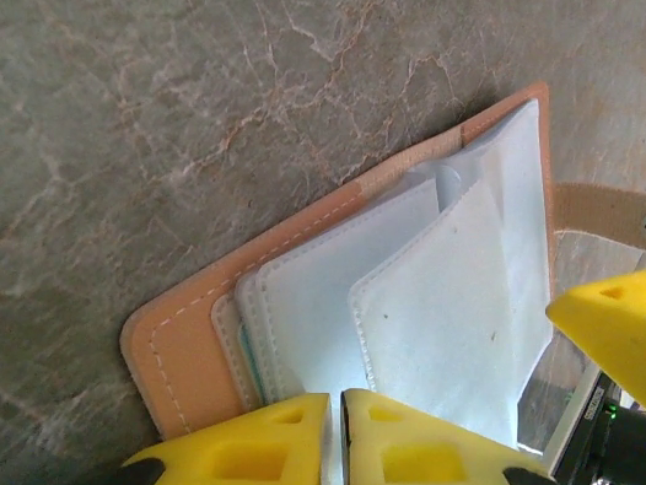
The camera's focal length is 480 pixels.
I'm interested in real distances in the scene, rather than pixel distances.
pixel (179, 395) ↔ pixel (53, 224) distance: 34 millimetres
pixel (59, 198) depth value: 61 millimetres
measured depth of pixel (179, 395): 78 millimetres
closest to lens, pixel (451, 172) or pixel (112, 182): Pixel (112, 182)
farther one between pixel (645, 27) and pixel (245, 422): Pixel (645, 27)
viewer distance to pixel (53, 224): 61 millimetres
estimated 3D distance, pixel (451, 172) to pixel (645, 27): 325 millimetres
